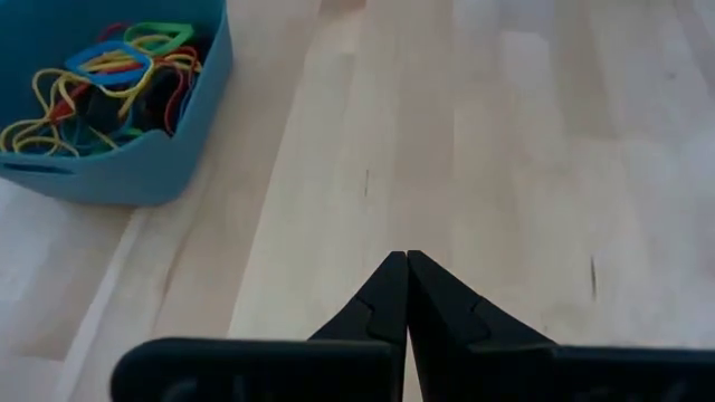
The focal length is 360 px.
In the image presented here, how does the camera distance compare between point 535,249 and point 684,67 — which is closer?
point 535,249

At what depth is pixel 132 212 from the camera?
0.266m

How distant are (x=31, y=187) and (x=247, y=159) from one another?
0.461 feet

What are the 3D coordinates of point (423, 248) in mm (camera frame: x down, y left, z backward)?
(31, -45, -257)

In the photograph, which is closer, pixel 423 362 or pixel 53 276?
pixel 423 362

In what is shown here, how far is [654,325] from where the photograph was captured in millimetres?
235

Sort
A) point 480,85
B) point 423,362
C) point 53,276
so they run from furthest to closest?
point 480,85
point 53,276
point 423,362

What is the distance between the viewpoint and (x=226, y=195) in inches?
10.80

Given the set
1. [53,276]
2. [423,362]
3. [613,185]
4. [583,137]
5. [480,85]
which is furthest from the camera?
[480,85]

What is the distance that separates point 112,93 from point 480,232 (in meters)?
0.282

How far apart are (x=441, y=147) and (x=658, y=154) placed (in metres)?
0.183

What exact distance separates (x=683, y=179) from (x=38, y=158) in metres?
0.448

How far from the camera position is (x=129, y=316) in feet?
0.759

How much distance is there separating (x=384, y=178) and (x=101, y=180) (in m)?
0.189

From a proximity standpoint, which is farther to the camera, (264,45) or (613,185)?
(264,45)

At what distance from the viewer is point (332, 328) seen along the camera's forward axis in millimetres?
62

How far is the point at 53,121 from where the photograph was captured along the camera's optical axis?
0.265m

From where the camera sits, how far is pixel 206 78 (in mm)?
275

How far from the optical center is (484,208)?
274mm

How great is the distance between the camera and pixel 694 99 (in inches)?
13.01

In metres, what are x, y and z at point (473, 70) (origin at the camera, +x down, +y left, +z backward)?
(-0.128, -0.107, -0.343)

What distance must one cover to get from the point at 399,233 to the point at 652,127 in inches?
9.88

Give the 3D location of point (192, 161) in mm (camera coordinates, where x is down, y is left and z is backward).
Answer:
(-33, 128, -275)
